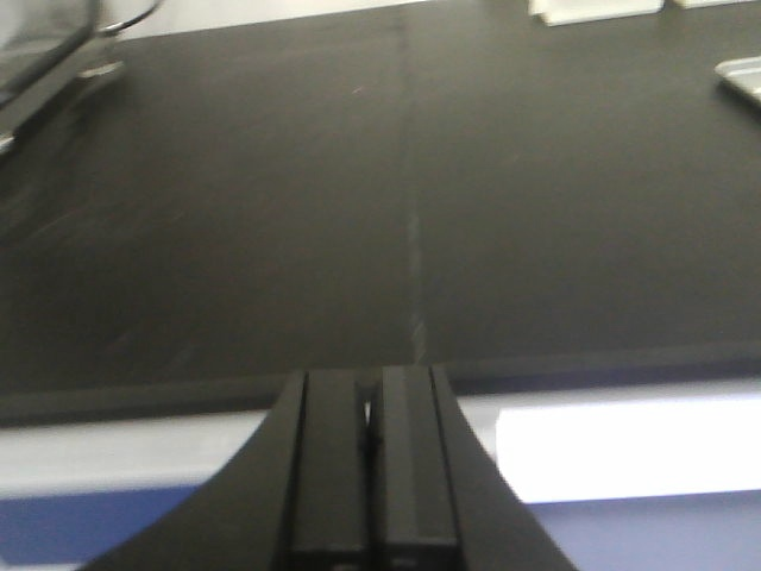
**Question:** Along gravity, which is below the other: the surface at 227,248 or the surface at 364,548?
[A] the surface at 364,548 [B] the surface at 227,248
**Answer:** B

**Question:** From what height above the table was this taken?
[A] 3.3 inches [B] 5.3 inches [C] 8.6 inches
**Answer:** C

